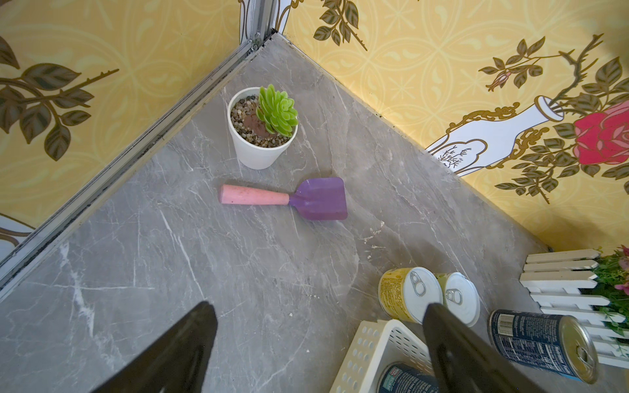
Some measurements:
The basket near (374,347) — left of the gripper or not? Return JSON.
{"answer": false}
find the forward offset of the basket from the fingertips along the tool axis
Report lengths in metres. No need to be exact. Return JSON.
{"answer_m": 0.10}
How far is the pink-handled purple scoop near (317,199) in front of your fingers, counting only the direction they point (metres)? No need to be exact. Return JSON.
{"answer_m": 0.26}
